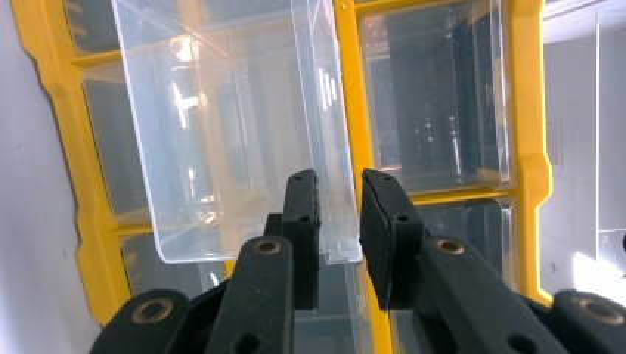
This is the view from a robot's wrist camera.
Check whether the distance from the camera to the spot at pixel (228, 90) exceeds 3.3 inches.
yes
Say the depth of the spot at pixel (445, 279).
2.4 inches
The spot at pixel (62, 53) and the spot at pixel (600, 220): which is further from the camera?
the spot at pixel (600, 220)
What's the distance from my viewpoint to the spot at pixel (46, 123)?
8.5 inches
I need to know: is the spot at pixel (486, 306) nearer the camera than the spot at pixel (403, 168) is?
yes
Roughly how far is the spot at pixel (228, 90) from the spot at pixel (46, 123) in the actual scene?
5.4 inches
